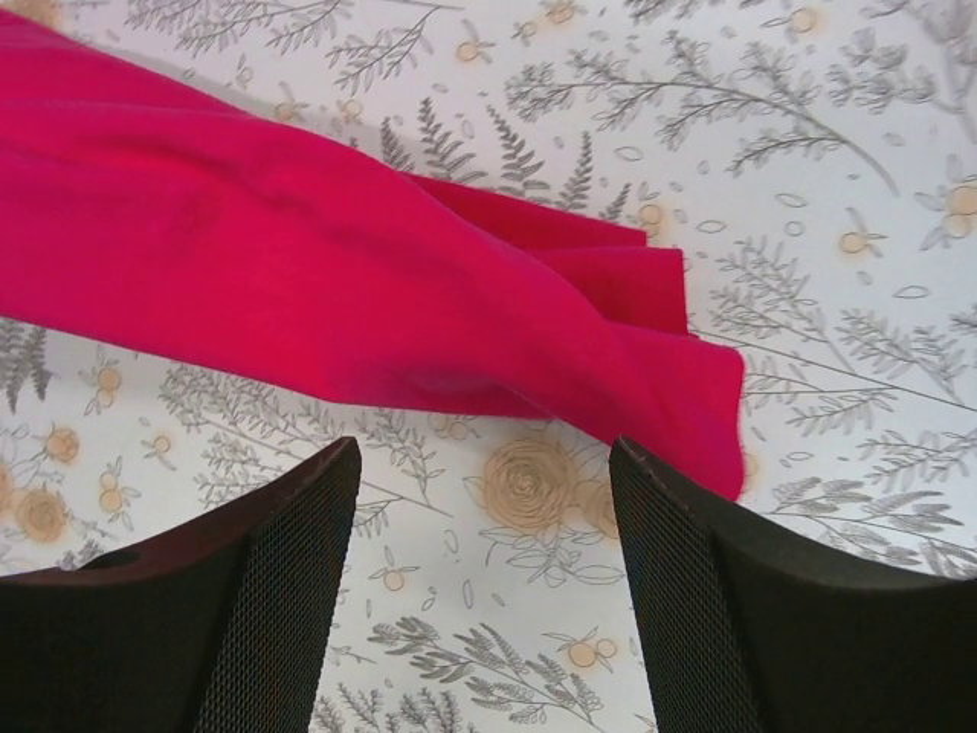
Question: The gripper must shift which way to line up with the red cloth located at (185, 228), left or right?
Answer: Left, I think.

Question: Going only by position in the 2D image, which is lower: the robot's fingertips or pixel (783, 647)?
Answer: Pixel (783, 647) is lower in the 2D image.

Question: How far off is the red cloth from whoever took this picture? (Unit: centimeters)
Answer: Looks like 24.3 cm.

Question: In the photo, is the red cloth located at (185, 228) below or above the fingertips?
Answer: The red cloth located at (185, 228) appears above the fingertips in the photo.

